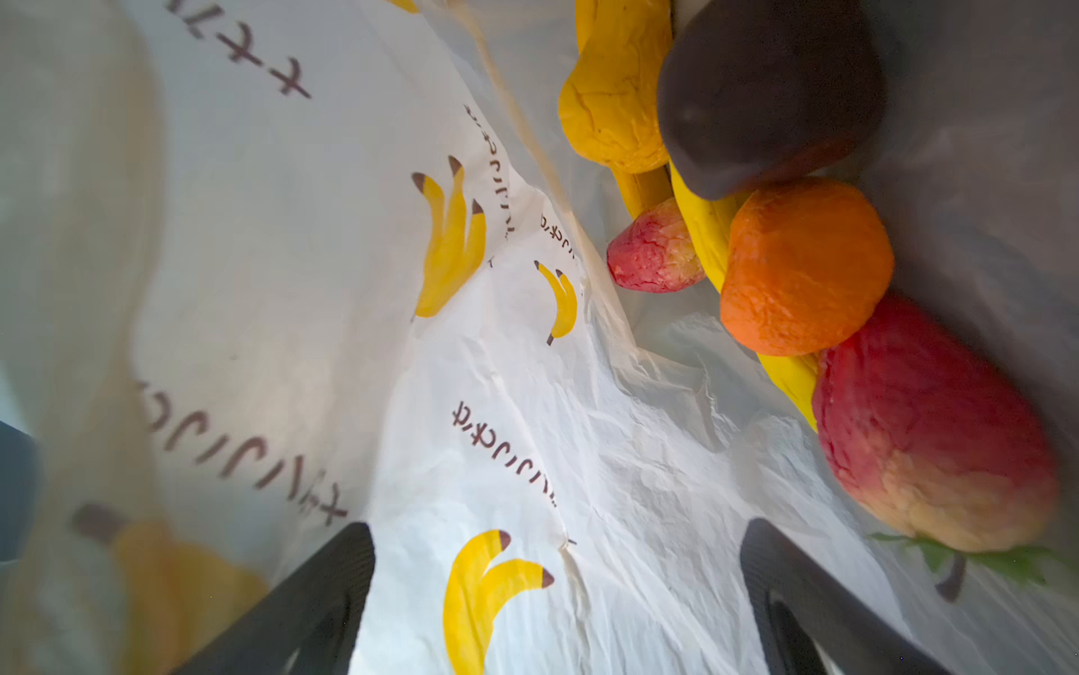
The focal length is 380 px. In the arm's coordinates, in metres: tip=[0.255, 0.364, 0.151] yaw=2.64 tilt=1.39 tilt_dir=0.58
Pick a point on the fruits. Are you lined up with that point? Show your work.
Fruits: at (805, 265)
Spot straight below the gripper: (1001, 337)
Gap right in the picture ≈ -0.034 m
Gap up in the picture ≈ -0.017 m (as if seen from straight overhead; perspective puts the point's pixel above the landing spot)
Picture right, in the arm's axes = (cos(yaw), sin(yaw)) = (cos(2.64), sin(2.64)) = (-0.877, 0.481)
Picture up, in the arm's axes = (-sin(yaw), cos(yaw)) = (-0.481, -0.877)
Move = gap right × picture right + gap up × picture up = -0.034 × (-0.877, 0.481) + (-0.017) × (-0.481, -0.877) = (0.038, -0.001) m
Target = tip + move = (0.255, 0.364) + (0.038, -0.001) = (0.293, 0.363) m
Length of the move = √(0.038² + (-0.001)²) = 0.038 m
Lined up (within 0.02 m)? 0.038 ≥ 0.02, so no
